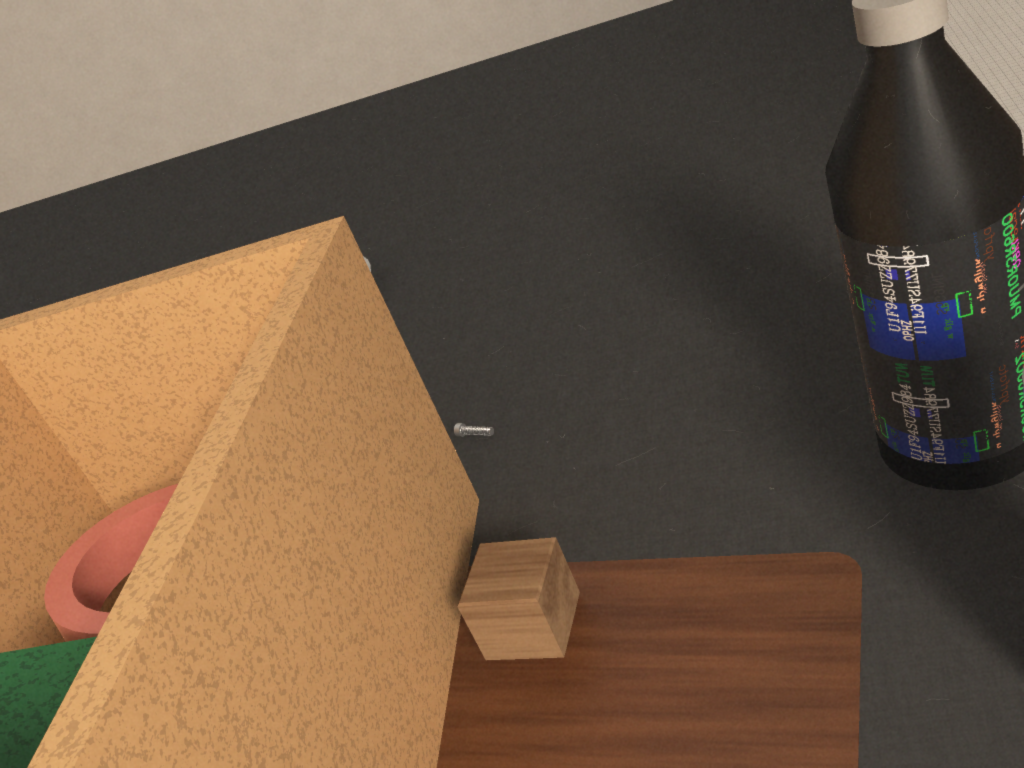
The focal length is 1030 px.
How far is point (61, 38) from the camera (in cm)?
330.9
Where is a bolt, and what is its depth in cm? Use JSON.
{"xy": [472, 430], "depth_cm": 58.3}
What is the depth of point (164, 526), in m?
0.29
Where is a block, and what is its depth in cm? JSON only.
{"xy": [520, 599], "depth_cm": 41.4}
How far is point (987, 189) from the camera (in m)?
0.36
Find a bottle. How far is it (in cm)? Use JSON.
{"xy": [933, 251], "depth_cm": 36.9}
